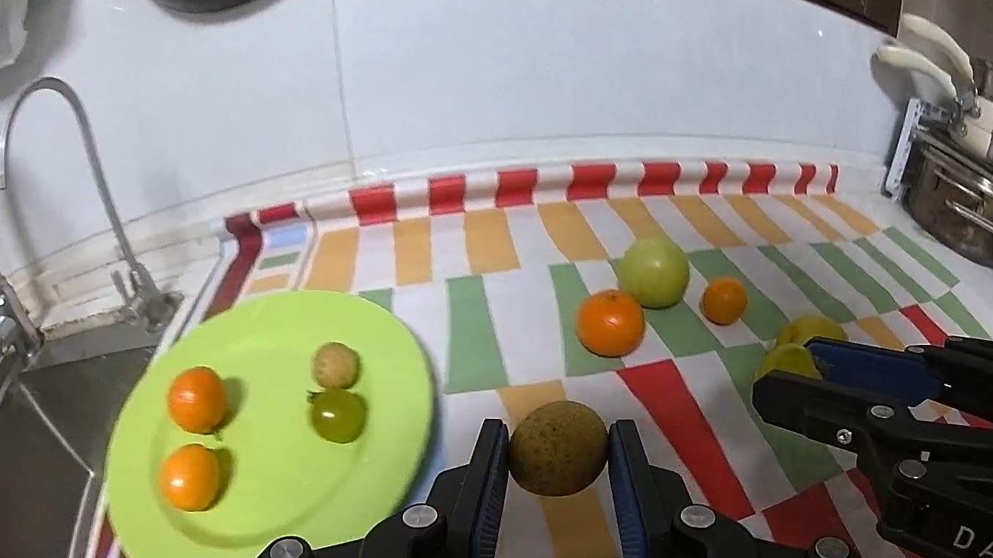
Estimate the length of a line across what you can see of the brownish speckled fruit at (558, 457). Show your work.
Physical size ≈ 2.6 cm
Edge pixels: (558, 400), (558, 498)
Size in the image = 498 - 400 = 98 px
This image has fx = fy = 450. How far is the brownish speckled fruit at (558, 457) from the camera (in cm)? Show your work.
Distance = focal length * physical size / size in the image = 450 * 2.6 / 98 = 11.9 cm
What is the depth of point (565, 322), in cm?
29.6
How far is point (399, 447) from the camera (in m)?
0.20
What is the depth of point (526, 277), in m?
0.34
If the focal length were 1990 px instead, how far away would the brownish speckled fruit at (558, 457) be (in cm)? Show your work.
Distance = focal length * physical size / size in the image = 1990 * 2.6 / 98 = 52.8 cm
